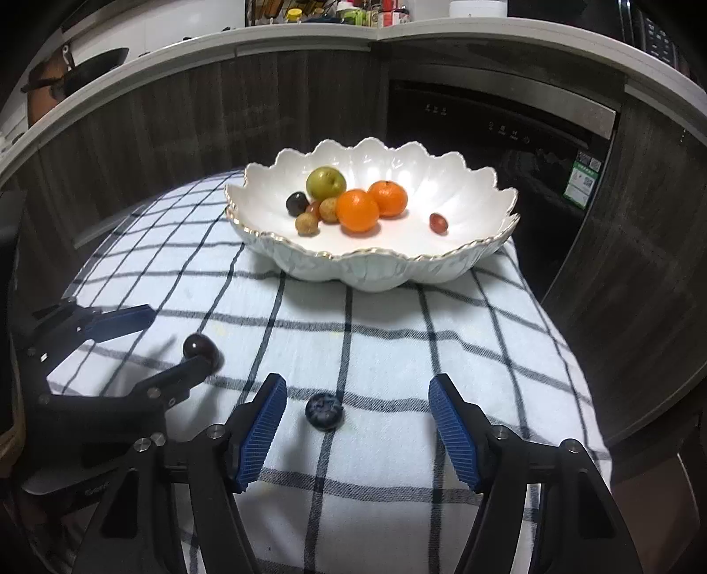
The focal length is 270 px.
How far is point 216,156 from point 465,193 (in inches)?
24.14

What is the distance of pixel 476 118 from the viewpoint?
40.5cm

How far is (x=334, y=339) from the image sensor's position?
7.46 inches

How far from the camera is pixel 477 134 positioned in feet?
1.393

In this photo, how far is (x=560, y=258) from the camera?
1.212 feet

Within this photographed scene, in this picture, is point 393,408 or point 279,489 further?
point 393,408

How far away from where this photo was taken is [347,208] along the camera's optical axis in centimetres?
24.8

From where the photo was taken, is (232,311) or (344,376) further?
(232,311)

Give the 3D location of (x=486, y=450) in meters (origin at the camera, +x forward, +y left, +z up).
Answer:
(0.069, -0.040, -0.045)

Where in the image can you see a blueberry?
(324, 410)

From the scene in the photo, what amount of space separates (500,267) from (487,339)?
9.8 centimetres

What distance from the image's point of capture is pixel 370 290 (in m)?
0.190

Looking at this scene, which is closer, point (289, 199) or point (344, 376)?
point (344, 376)

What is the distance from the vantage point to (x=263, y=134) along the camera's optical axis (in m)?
0.577

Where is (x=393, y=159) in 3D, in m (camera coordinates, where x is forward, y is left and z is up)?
(0.337, -0.050, 0.201)

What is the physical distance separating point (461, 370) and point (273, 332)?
135mm

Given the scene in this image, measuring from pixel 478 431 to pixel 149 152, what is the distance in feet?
2.581

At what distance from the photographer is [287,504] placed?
11.1 cm
